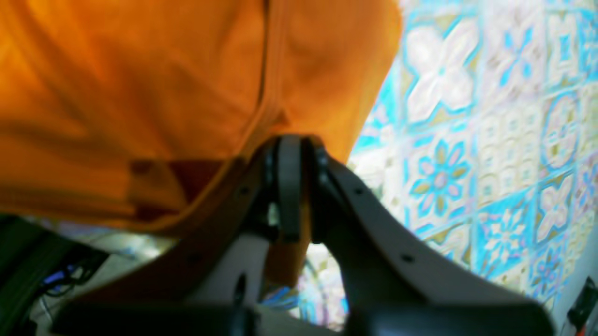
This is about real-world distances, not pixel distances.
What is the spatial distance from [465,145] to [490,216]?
90mm

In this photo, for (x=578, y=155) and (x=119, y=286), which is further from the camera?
(x=578, y=155)

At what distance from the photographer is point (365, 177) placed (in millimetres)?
191

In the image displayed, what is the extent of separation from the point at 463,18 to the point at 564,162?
0.751 feet

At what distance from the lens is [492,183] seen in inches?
9.76

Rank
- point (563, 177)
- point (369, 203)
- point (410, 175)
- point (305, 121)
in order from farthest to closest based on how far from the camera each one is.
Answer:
point (563, 177), point (410, 175), point (305, 121), point (369, 203)

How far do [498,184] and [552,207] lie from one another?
118 mm

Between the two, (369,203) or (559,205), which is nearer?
(369,203)

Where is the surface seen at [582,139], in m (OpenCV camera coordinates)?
(0.334, -0.035, 0.295)

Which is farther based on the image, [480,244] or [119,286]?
[480,244]

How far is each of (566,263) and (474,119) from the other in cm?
30.1

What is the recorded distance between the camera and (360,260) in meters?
0.07

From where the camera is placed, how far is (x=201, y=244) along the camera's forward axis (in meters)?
0.06

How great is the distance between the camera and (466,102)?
21.4cm

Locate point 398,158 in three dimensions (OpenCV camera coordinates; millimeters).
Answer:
(78, -9, 199)

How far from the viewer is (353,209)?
0.07 metres

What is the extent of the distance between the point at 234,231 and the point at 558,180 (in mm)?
391

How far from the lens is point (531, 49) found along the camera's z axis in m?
0.23

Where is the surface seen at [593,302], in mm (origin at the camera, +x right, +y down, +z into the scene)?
(485, 219, 409)

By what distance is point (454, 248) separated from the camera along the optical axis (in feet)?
0.81

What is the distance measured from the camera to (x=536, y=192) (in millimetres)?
281

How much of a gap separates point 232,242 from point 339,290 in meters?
0.17

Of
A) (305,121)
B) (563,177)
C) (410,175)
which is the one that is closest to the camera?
(305,121)
